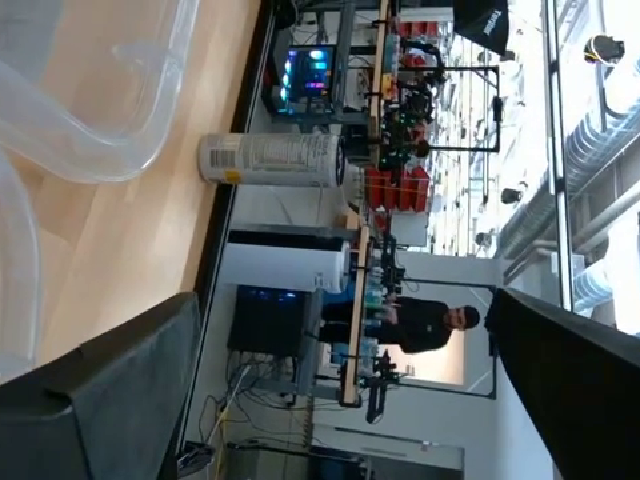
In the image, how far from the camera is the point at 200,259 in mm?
505

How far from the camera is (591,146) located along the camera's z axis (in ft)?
12.643

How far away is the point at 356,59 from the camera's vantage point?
3.571m

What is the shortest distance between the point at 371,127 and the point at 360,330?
1.523m

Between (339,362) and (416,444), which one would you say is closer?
(339,362)

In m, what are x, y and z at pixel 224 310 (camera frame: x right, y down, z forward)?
(-0.641, 0.468, 2.882)

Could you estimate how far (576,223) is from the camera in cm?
436.7

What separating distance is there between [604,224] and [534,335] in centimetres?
451.3

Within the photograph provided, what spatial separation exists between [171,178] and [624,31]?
461.3 centimetres

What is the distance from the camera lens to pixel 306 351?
3.036 m

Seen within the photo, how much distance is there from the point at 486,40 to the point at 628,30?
1603 mm

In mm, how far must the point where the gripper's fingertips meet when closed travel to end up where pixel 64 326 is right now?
263

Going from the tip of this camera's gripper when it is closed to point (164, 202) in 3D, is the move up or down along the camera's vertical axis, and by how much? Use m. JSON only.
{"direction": "up", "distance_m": 0.055}

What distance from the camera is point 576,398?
0.262ft

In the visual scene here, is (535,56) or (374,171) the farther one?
(535,56)

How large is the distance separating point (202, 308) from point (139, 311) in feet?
0.375

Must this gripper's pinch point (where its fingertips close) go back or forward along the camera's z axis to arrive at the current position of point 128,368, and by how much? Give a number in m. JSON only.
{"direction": "back", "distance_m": 0.039}

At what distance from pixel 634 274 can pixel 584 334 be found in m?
3.515

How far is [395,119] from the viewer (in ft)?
11.570

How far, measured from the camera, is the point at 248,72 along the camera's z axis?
603mm

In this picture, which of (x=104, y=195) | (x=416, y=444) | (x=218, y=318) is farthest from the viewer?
(x=416, y=444)

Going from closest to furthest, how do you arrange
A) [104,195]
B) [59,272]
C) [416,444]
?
[59,272], [104,195], [416,444]

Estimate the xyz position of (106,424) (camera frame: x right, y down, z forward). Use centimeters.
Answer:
(-3.2, 2.8, 6.4)

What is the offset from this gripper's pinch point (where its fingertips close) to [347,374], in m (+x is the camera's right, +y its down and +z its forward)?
(0.183, 0.929, 2.974)

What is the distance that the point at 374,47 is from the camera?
3489mm

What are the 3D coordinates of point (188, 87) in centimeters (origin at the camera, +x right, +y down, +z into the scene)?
(-13.7, -15.9, 44.5)

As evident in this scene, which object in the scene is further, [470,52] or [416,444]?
[416,444]
